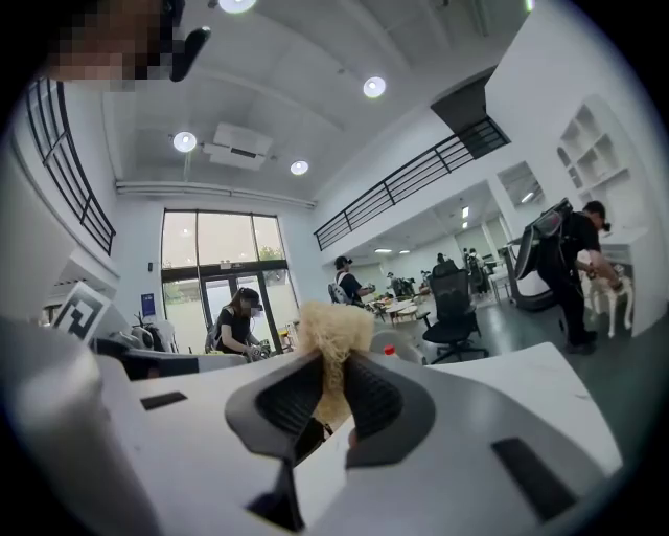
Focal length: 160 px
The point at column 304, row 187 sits 561 cm from the camera.
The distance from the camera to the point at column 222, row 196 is 364 cm.
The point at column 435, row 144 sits 273 cm from the camera.
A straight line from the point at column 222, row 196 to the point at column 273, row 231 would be 190 cm long.
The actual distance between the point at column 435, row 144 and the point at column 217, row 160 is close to 520 cm.
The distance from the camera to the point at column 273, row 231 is 492 cm.
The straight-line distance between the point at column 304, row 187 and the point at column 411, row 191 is 397 cm.
